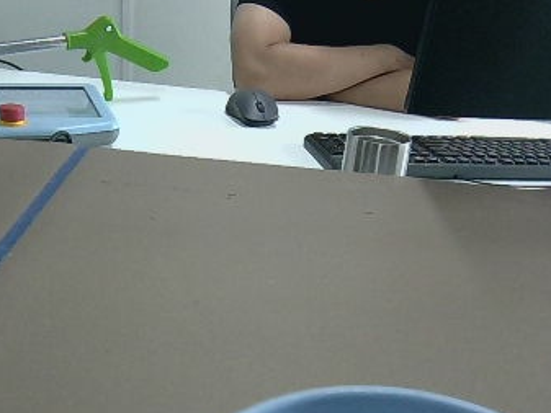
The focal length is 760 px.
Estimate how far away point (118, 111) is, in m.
1.100
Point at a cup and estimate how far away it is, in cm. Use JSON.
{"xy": [378, 152], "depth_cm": 65.7}
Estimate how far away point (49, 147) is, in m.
0.603
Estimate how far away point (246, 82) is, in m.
1.243
